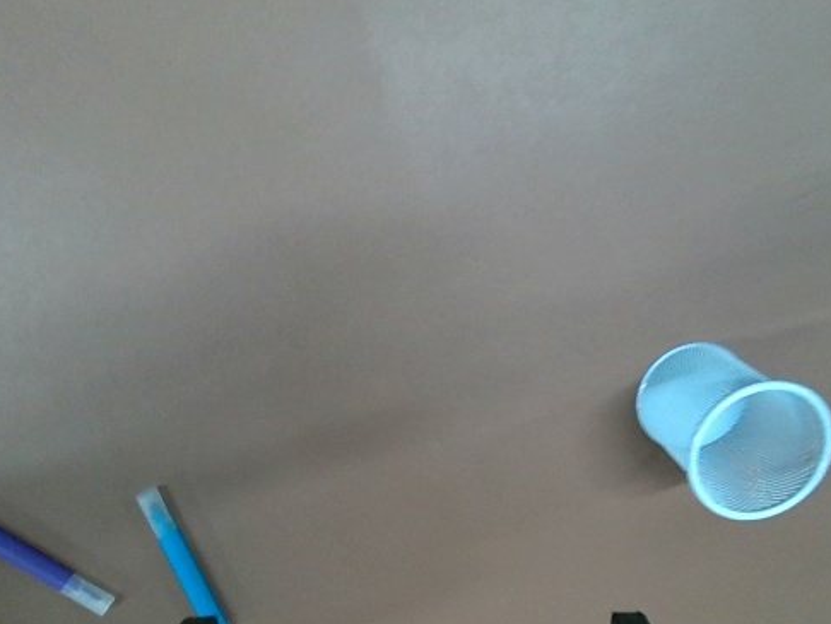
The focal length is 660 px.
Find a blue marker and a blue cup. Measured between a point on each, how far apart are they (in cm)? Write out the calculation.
Blue marker: at (151, 501), depth ≈ 47.0 cm
Blue cup: at (751, 438), depth ≈ 46.4 cm
Gap in the image plane ≈ 42.7 cm
Depth gap = 47.0 − 46.4 = 0.6 cm
Distance = √(gap in the image plane² + depth gap²) = √(42.7² + 0.6²) = 42.7 cm
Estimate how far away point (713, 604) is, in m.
0.54
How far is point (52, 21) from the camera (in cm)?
37.2
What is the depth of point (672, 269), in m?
0.45
